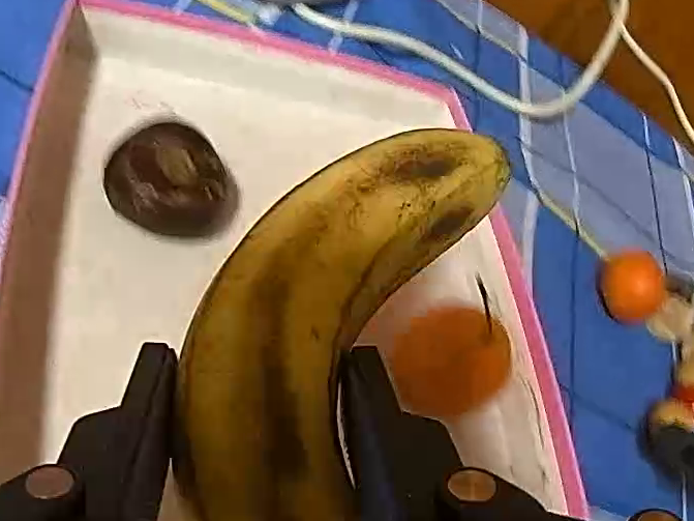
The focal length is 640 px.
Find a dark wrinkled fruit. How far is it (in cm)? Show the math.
Position in the image: (167, 179)
Opposite edges: (125, 139), (216, 231)
Span in pixels = sqrt((216 - 125)**2 + (231 - 139)**2) = 129 px
Physical span ~ 4.4 cm
Depth = focal length * physical span / span in pixels = 640 * 4.4 / 129 = 21.8 cm
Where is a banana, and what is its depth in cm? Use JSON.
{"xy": [264, 488], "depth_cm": 9.1}
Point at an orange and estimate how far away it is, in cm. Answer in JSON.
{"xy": [454, 357], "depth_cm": 19.7}
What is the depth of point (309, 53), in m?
0.281
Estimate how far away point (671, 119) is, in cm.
47.7
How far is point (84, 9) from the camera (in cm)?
24.9
